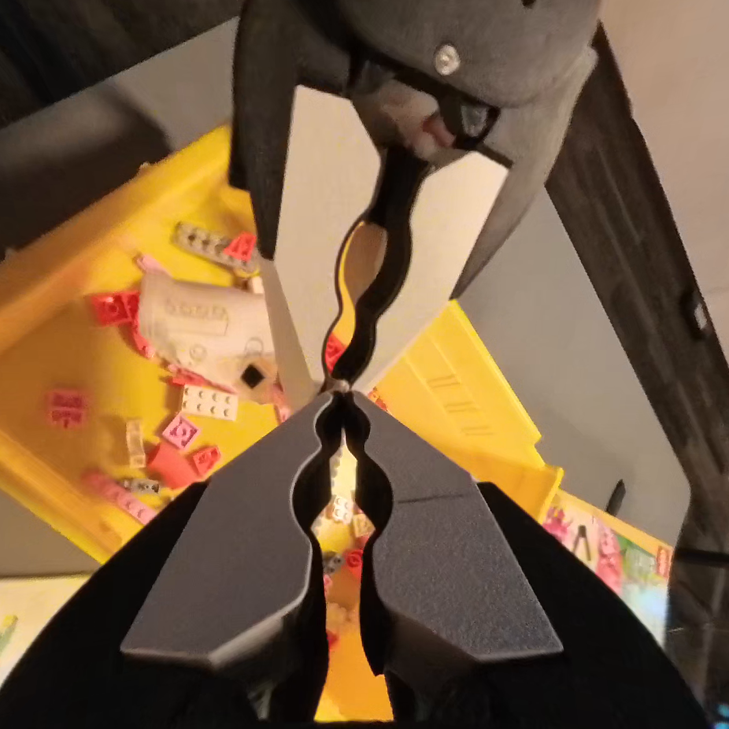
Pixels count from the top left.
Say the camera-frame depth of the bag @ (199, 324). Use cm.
19
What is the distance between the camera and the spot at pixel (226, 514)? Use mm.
84
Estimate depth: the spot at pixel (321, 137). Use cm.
13
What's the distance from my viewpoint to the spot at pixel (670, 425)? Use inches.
94
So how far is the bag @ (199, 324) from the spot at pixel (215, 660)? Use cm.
15
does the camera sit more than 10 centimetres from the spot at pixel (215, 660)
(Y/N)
N
